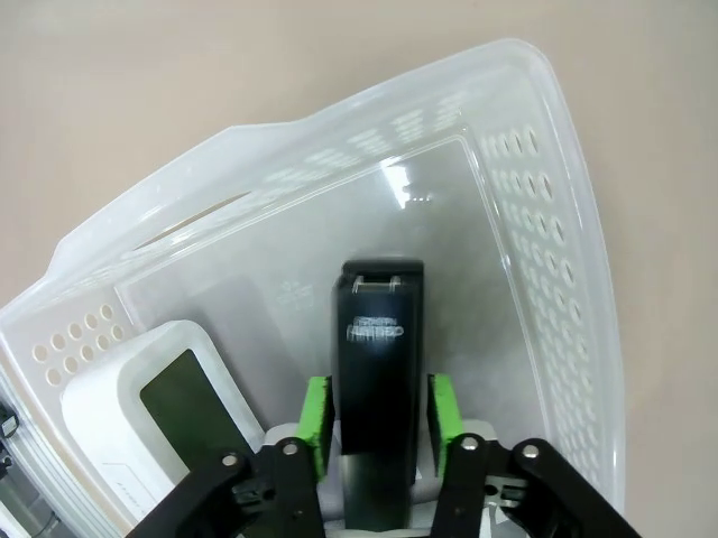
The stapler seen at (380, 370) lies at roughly 13.0cm from the camera.
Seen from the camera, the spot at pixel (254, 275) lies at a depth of 17.9cm.
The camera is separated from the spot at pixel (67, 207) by 18.6cm.
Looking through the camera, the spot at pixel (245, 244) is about 17.5cm away.
